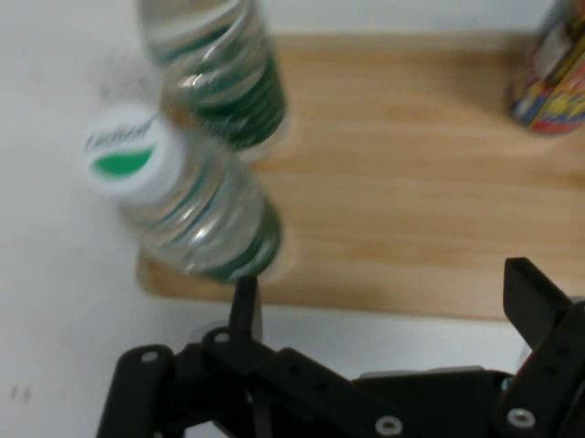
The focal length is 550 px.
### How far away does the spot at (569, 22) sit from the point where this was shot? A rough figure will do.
Roughly 27cm

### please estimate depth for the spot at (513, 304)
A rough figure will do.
Roughly 18cm

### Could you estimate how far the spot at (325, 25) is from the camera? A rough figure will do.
Roughly 40cm

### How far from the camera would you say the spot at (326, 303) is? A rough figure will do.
Roughly 35cm

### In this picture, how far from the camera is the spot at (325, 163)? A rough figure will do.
Roughly 37cm

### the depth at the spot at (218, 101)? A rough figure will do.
Roughly 28cm

